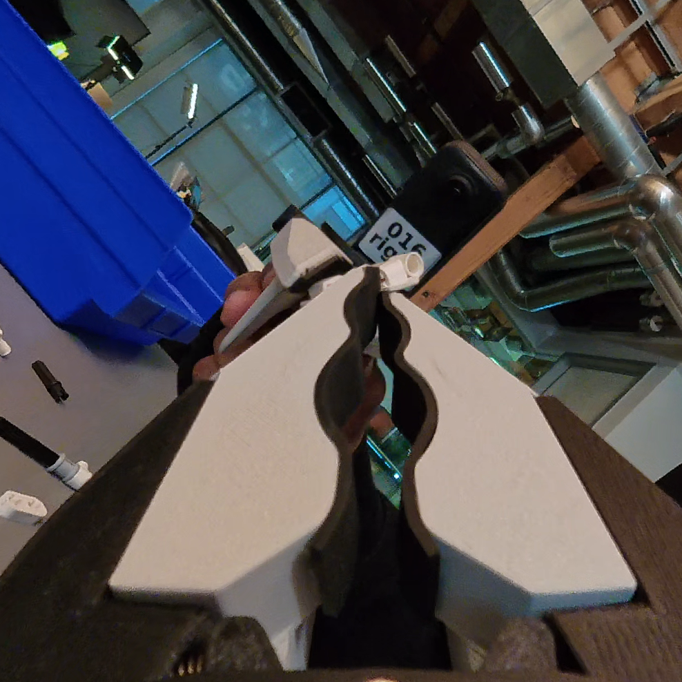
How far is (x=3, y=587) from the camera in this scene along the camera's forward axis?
69 millimetres

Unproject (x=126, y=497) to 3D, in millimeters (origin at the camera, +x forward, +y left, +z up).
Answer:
(79, 29, -21)

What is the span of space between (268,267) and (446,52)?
4397 millimetres

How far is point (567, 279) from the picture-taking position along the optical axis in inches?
146.69

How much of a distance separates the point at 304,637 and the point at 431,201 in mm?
241

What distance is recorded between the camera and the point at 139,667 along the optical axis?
0.195 ft

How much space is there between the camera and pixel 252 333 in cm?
22.4

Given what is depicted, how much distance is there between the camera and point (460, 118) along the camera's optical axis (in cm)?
439.3

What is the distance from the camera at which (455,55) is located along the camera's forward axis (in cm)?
398.5

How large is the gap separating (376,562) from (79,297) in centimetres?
24.3

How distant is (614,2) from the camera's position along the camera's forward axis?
9.688ft

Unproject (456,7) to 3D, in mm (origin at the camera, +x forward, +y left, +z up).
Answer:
(3541, -771, 2177)

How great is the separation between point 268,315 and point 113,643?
0.157 metres

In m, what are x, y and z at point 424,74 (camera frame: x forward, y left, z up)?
(4.393, -0.698, 2.147)

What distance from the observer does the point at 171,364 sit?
552 mm

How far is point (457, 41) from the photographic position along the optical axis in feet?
12.769
